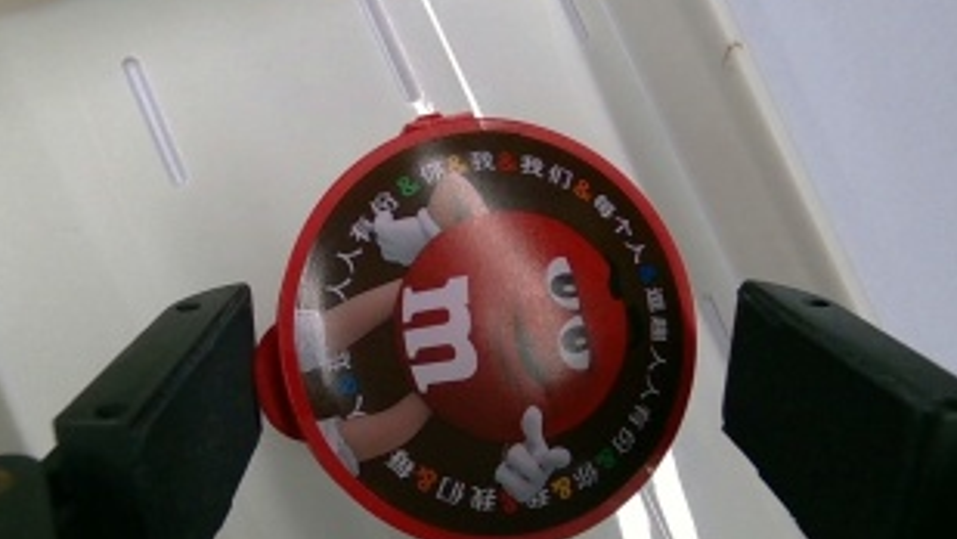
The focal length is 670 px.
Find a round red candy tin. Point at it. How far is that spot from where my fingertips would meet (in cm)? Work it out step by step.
Where the fingertips would meet: pixel (488, 327), depth ≈ 11.2 cm
Round red candy tin: pixel (478, 345), depth ≈ 9.7 cm
Ahead = object depth - fingertip depth = 9.7 - 11.2 = -1.5 cm
Right of the fingertips ≈ -0.3 cm
Down from the fingertips ≈ 0.2 cm
Straight-line distance = √(ahead² + right² + down²) = √((-1.5)² + (-0.3)² + 0.2²) = 1.5 cm
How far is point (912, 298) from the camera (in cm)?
21.2
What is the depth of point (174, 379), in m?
0.07
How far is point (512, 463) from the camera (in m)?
0.10
